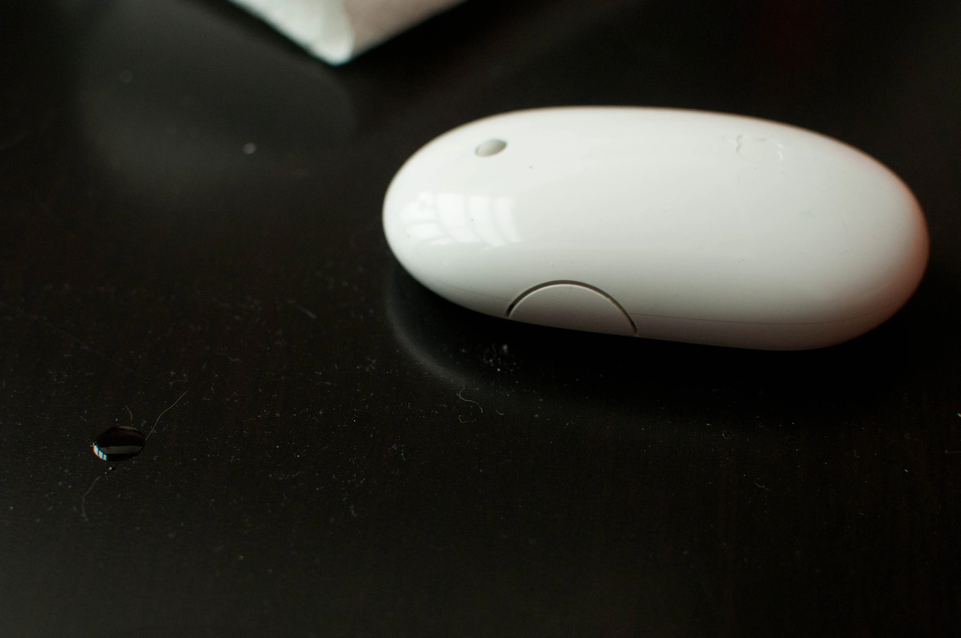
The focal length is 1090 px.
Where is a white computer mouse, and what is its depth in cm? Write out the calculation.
Pixel: (660, 226)
Endpoints: (383, 207), (926, 249)
Size in the image = √((926 − 383)² + (249 − 207)²) = 545 px
Physical size ≈ 11.0 cm
Depth = focal length × physical size ÷ size in the image = 1090 × 11.0 ÷ 545 = 22.0 cm
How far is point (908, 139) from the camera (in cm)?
27.9
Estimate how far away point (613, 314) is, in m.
0.221
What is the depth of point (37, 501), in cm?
21.2
